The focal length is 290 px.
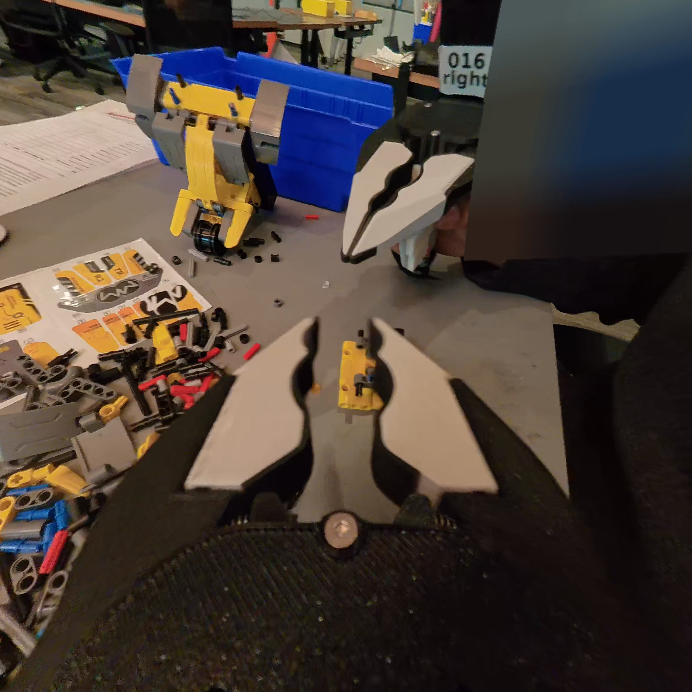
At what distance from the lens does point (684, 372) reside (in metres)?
0.18

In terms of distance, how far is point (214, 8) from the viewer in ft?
4.75

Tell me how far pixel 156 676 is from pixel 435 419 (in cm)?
6.8

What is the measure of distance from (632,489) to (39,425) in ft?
1.11

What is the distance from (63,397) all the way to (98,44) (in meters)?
5.02

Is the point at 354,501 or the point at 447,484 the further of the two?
the point at 354,501

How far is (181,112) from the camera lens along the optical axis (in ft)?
0.77

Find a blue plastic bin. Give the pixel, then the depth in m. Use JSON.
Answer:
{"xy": [329, 123], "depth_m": 0.298}

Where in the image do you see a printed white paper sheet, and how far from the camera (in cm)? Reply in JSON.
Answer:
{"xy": [56, 150], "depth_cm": 38.4}

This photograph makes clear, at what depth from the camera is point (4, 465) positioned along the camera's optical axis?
155 millimetres

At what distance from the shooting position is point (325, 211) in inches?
14.79

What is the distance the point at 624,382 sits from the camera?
21.0 centimetres

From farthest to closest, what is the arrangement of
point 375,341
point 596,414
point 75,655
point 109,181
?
point 109,181
point 596,414
point 375,341
point 75,655

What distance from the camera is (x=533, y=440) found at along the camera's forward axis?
0.21 m

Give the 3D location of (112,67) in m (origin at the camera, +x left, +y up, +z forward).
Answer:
(2.285, 2.718, 2.838)

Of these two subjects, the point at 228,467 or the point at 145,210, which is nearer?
the point at 228,467

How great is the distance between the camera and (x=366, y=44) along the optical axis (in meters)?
4.21

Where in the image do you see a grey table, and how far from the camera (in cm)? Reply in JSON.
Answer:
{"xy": [487, 355], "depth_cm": 25.2}

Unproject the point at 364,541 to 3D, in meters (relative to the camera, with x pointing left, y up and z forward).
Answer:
(-0.003, -0.034, 0.051)

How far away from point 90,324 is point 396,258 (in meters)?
0.27
